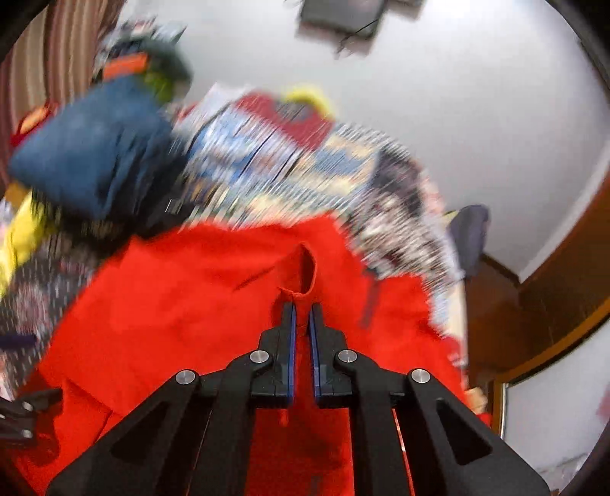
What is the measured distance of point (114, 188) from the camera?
0.176m

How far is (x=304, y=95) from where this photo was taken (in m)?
1.079

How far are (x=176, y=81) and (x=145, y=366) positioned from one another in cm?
177.7

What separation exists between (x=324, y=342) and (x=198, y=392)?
52mm

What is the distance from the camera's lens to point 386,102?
3.164ft

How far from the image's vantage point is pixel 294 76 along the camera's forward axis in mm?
1009

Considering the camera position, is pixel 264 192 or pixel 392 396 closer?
pixel 392 396

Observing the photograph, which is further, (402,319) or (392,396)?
(402,319)

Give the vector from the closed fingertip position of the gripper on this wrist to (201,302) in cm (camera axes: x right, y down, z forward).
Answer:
(-8.8, 0.8, 6.5)

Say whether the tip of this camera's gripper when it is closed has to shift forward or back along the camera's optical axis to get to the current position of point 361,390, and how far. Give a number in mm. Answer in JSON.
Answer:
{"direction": "back", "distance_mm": 70}

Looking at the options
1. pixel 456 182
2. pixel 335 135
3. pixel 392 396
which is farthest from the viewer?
pixel 456 182

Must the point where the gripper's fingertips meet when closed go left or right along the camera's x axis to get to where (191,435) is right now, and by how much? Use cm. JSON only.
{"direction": "left", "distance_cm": 3.2}

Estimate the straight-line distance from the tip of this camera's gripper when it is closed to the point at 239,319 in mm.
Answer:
79

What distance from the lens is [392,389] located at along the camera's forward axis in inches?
2.49

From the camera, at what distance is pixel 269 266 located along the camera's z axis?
228 mm

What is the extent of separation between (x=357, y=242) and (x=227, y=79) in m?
1.375

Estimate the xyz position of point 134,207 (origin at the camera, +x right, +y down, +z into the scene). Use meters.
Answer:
(-0.196, -0.054, 0.229)

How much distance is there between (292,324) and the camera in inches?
4.01

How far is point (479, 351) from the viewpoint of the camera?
82.9cm

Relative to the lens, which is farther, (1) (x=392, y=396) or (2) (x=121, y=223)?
(2) (x=121, y=223)

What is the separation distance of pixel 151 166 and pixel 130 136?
0.169 feet

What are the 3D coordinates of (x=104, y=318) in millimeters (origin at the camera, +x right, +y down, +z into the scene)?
(-172, 59, 151)

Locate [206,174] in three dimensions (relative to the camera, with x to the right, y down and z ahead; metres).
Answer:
(-0.181, -0.153, 0.420)

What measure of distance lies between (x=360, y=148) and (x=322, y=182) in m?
0.194

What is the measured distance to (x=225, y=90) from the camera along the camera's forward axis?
45.6 centimetres

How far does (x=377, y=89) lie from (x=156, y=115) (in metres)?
1.121

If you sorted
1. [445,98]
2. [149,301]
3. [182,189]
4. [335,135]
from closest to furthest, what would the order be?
[149,301] → [182,189] → [335,135] → [445,98]
